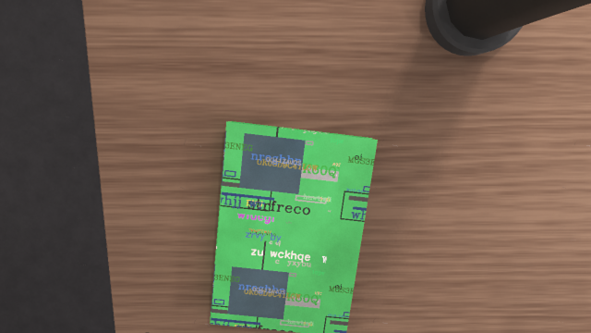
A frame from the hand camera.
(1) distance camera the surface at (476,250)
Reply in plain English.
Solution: In this image, the depth of the surface at (476,250) is roughly 35.1 cm.
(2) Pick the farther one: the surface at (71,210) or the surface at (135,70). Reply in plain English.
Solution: From the camera's viewpoint, the farther of the surface at (71,210) and the surface at (135,70) is the surface at (71,210).
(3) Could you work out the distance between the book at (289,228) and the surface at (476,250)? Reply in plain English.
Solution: In the real scene, the book at (289,228) and the surface at (476,250) are separated by 20.7 cm, point to point.
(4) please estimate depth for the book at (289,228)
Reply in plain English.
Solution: The book at (289,228) sits 32.1 cm from the camera.
